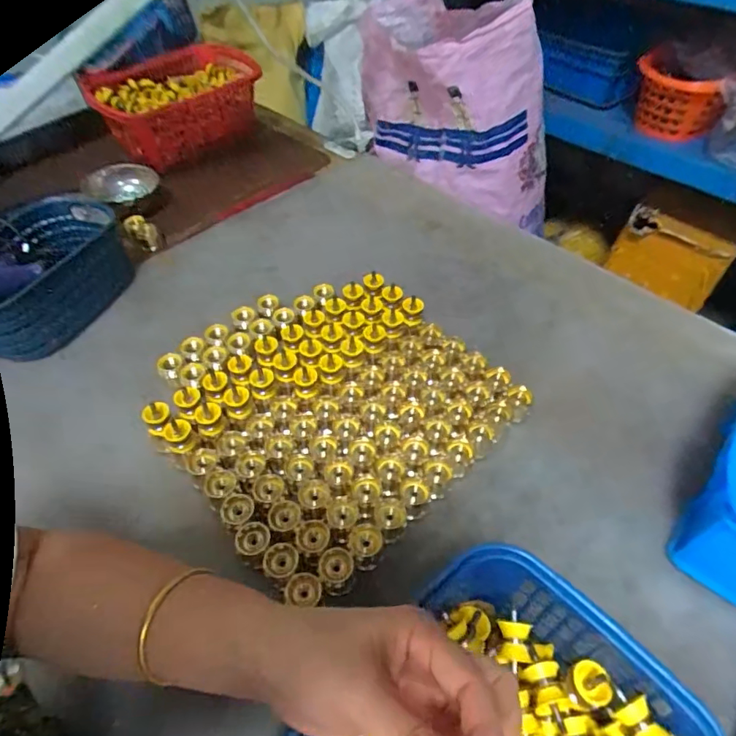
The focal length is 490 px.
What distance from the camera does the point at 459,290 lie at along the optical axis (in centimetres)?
66.7

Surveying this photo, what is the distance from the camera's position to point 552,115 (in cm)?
123.4

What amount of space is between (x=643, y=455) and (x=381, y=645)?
0.392 metres

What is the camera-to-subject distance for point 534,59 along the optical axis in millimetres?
711

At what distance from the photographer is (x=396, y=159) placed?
0.872 metres

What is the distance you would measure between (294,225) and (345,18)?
61.4 centimetres

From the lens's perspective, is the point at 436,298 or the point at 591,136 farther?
the point at 591,136

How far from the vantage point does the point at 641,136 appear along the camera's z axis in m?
1.099

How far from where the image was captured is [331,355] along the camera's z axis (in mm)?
527

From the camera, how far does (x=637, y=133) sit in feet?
3.595

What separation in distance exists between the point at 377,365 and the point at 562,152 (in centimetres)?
108.2

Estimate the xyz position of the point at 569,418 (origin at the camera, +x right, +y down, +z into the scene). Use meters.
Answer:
(0.219, 0.054, 0.535)

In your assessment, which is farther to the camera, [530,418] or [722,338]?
[722,338]

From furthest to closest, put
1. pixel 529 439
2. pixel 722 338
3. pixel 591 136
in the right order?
pixel 591 136 → pixel 722 338 → pixel 529 439

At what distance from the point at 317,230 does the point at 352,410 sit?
1.146ft

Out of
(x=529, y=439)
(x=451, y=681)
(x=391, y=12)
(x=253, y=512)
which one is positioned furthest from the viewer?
(x=391, y=12)

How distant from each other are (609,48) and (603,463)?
3.223 ft

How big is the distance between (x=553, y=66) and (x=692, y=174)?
38.3 centimetres

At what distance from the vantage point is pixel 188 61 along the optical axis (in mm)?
865

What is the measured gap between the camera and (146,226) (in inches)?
27.75

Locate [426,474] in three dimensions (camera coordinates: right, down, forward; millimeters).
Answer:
(56, 101, 467)

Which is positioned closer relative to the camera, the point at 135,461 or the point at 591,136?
the point at 135,461

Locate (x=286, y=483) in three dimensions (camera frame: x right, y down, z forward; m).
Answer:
(-0.076, 0.107, 0.458)
